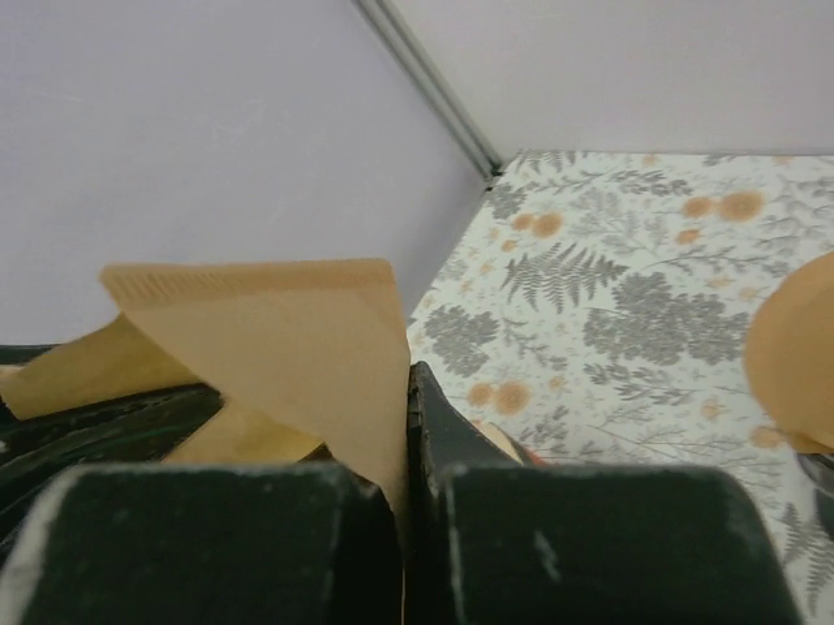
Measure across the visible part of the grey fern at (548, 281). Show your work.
Physical size ≈ 12.5 cm
Opposite edges: (509, 293), (611, 262)
Size in the image = sqrt((611 - 509)^2 + (293 - 262)^2) = 107 px
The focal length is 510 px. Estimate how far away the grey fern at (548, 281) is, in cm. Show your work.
Depth = focal length * physical size / size in the image = 510 * 12.5 / 107 = 59.6 cm
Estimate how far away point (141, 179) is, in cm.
53.3
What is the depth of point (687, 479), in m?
0.034
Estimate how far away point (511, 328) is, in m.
0.606
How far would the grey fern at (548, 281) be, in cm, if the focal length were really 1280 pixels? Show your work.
Depth = focal length * physical size / size in the image = 1280 * 12.5 / 107 = 149.5 cm
